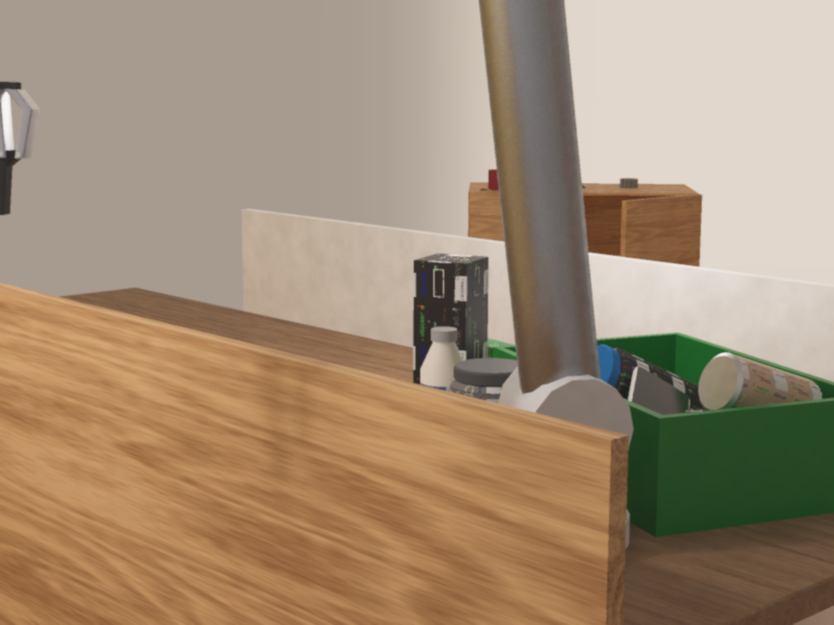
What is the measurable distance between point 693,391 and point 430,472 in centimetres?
61.4

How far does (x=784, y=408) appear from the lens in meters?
1.45

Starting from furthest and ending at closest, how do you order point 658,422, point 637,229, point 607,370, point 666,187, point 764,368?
point 666,187 > point 637,229 > point 607,370 > point 764,368 > point 658,422

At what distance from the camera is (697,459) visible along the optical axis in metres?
1.42

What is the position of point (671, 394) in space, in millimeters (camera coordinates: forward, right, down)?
(1650, 289, 93)

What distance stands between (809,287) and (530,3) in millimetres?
997

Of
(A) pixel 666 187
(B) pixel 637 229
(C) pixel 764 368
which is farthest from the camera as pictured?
(A) pixel 666 187

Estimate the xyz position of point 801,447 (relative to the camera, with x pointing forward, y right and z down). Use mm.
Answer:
(1469, 389, 137)

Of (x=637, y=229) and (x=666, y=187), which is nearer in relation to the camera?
(x=637, y=229)

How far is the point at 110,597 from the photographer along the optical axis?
162.3cm

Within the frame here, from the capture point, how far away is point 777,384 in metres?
1.50

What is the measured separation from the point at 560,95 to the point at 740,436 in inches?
15.67

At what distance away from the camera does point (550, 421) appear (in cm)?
110.5

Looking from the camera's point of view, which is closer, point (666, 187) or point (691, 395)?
point (691, 395)

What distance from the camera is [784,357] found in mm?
2158

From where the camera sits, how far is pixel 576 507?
42.71 inches

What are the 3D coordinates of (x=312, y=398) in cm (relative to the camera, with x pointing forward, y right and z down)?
(130.8, -9.4, 7.8)

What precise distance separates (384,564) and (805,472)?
479mm

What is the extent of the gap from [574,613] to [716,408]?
1.496ft

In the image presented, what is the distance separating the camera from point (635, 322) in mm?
2359

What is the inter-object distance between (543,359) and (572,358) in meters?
0.03

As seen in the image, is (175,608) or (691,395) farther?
(691,395)

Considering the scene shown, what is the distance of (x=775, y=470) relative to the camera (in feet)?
4.79
